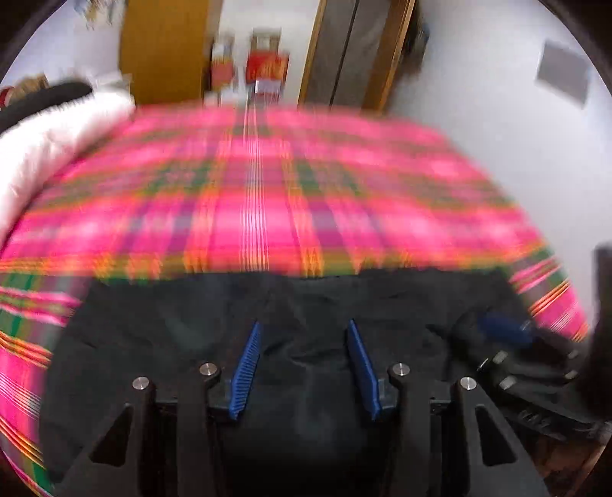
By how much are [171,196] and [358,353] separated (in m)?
0.360

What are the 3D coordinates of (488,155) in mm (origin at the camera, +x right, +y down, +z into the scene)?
(1195, -689, 1032)

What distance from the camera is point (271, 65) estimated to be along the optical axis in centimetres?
163.2

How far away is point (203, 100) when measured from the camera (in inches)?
62.59

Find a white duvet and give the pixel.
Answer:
(50, 153)

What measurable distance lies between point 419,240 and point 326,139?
0.405m

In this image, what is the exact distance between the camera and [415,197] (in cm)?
44.5

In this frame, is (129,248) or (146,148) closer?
(129,248)

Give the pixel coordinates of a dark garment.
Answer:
[46,96]

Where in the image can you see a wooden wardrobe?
(165, 50)

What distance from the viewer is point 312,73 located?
79.73 inches

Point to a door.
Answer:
(352, 54)

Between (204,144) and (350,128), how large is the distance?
1.620 feet

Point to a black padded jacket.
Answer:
(306, 306)

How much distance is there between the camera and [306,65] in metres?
1.788

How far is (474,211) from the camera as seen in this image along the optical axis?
45.2cm

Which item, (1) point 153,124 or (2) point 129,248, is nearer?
(2) point 129,248

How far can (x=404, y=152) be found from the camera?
0.620 m

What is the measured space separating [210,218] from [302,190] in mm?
162

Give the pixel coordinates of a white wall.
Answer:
[516, 126]

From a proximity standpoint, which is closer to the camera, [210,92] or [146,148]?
[146,148]

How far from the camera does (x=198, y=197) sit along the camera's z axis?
0.331 metres

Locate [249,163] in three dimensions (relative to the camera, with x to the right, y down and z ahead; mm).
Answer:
(-105, -198, 429)
